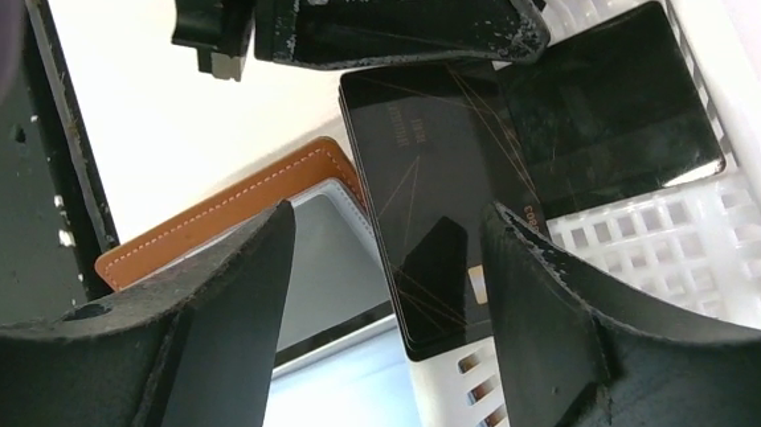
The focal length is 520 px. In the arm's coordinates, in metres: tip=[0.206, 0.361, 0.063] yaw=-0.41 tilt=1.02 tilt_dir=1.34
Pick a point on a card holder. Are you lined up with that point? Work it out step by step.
Card holder: pixel (318, 160)
Where the gripper would land if lowered straight down: (386, 214)
Error right in the picture ~ -0.027 m
Error up in the picture ~ 0.017 m
Picture right, in the arm's axes = (cos(yaw), sin(yaw)) = (cos(-0.41), sin(-0.41)) = (0.917, -0.399)
Picture up, in the arm's axes = (-sin(yaw), cos(yaw)) = (0.399, 0.917)
Move = error right * picture right + error up * picture up = -0.027 * (0.917, -0.399) + 0.017 * (0.399, 0.917) = (-0.018, 0.026) m
Goal = tip + move = (0.206, 0.361) + (-0.018, 0.026) = (0.188, 0.387) m
Distance to move = sqrt((-0.018)**2 + 0.026**2) = 0.032 m
Lined up (within 0.02 m)? 0.032 >= 0.02, so no
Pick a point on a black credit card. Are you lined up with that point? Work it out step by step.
Black credit card: pixel (433, 139)
Where the gripper would land if lowered straight down: (386, 214)
Error right in the picture ~ 0.012 m
Error up in the picture ~ 0.022 m
Picture right, in the arm's axes = (cos(yaw), sin(yaw)) = (cos(-0.41), sin(-0.41)) = (0.917, -0.399)
Picture up, in the arm's axes = (-sin(yaw), cos(yaw)) = (0.399, 0.917)
Move = error right * picture right + error up * picture up = 0.012 * (0.917, -0.399) + 0.022 * (0.399, 0.917) = (0.020, 0.015) m
Goal = tip + move = (0.206, 0.361) + (0.020, 0.015) = (0.226, 0.376) m
Distance to move = sqrt(0.020**2 + 0.015**2) = 0.025 m
Lined up (within 0.02 m)? 0.025 >= 0.02, so no
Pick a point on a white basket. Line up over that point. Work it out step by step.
White basket: pixel (721, 246)
Where the gripper would land if lowered straight down: (386, 214)
Error right in the picture ~ 0.100 m
Error up in the picture ~ -0.010 m
Picture right, in the arm's axes = (cos(yaw), sin(yaw)) = (cos(-0.41), sin(-0.41)) = (0.917, -0.399)
Picture up, in the arm's axes = (-sin(yaw), cos(yaw)) = (0.399, 0.917)
Move = error right * picture right + error up * picture up = 0.100 * (0.917, -0.399) + (-0.010) * (0.399, 0.917) = (0.088, -0.049) m
Goal = tip + move = (0.206, 0.361) + (0.088, -0.049) = (0.294, 0.312) m
Distance to move = sqrt(0.088**2 + (-0.049)**2) = 0.101 m
Already lined up (within 0.02 m)? 0.101 >= 0.02, so no
